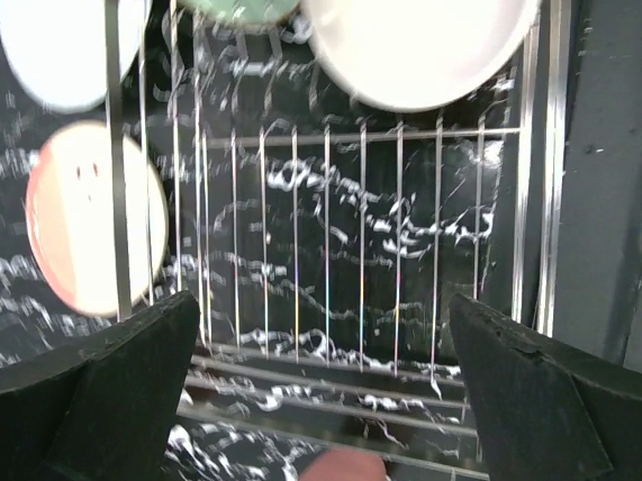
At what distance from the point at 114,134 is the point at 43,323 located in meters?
0.343

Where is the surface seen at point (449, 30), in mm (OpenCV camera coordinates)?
(72, -118, 243)

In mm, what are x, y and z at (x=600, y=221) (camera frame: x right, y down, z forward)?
(200, -13, 307)

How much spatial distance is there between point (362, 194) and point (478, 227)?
9.9cm

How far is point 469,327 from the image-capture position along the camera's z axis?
0.127 m

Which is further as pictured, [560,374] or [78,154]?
[78,154]

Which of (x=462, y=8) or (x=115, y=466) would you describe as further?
(x=462, y=8)

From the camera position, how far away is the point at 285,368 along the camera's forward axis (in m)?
0.423

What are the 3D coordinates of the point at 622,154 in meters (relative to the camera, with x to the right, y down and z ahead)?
(0.210, -0.060, 0.298)

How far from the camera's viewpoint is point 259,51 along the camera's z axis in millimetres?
402

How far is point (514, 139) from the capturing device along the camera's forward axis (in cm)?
32.7

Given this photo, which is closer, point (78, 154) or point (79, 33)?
point (79, 33)

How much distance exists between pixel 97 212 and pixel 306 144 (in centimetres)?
26.0

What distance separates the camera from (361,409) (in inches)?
15.61

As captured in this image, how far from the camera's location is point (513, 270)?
0.336m

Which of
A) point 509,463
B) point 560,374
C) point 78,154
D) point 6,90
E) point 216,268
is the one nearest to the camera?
point 560,374

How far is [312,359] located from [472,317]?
304 mm

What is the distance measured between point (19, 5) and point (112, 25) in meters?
0.235

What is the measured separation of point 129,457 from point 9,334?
61.1 cm

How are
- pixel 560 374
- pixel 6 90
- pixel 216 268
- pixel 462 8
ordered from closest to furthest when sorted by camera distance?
pixel 560 374, pixel 462 8, pixel 216 268, pixel 6 90

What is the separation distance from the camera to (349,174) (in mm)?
380

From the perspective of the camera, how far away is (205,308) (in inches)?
17.83

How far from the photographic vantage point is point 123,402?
95 mm
